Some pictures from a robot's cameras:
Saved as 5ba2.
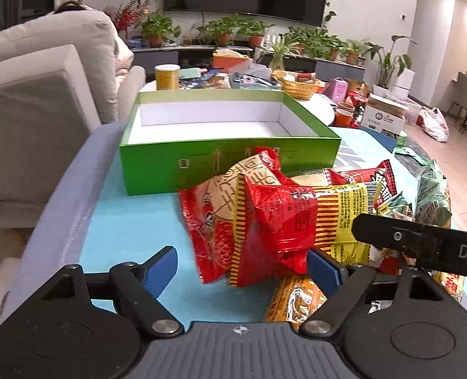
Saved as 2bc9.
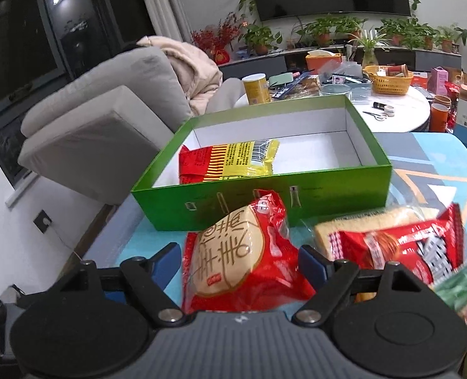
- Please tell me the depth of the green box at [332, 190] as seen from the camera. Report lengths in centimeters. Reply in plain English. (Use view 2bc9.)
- That's 20.1 centimeters.
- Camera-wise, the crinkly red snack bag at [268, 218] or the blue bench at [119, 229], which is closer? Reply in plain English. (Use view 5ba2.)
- Pretty sure it's the crinkly red snack bag.
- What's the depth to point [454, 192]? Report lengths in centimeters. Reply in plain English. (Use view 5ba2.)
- It's 136.1 centimeters away.
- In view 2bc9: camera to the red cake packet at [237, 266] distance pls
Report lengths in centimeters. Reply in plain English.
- 15.0 centimeters, roughly.
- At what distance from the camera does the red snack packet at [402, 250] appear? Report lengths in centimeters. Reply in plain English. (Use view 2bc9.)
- The camera is 12.1 centimeters from the red snack packet at [402, 250].
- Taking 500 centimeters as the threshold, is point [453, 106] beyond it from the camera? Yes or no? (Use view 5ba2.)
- no
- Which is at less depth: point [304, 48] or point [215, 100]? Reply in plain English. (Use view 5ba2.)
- Point [215, 100] is the nearer one.
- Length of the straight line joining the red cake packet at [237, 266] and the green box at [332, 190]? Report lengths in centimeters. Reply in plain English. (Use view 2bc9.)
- Looks like 11.2 centimeters.
